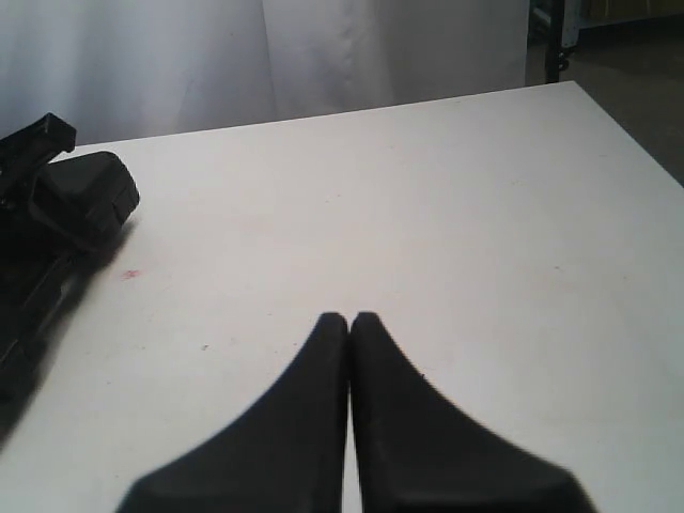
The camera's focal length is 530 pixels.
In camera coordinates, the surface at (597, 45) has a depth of 246.0 centimeters.
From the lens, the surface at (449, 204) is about 47.3 centimeters away.
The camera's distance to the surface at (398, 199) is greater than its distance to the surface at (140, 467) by 19.2 centimeters.
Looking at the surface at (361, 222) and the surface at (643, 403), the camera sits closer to the surface at (643, 403).
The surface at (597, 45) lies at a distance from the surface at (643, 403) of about 258.5 centimeters.
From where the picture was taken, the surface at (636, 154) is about 50.0 centimeters away.
